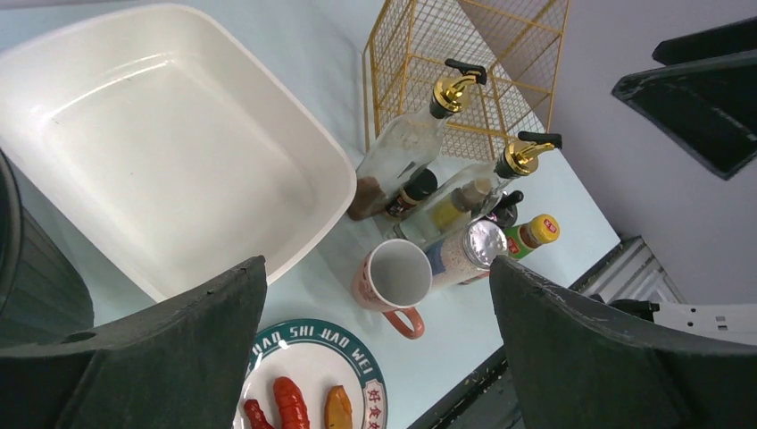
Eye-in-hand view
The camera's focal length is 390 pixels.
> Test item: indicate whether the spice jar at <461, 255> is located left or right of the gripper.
right
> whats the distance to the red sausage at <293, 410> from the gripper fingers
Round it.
0.34 m
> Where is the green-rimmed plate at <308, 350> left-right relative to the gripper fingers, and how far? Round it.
0.09 m left
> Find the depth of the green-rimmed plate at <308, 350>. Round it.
0.46 m
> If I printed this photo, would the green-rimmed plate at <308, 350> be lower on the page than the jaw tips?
yes
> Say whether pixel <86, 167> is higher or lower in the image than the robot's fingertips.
higher
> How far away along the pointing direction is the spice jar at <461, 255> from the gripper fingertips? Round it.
0.18 m
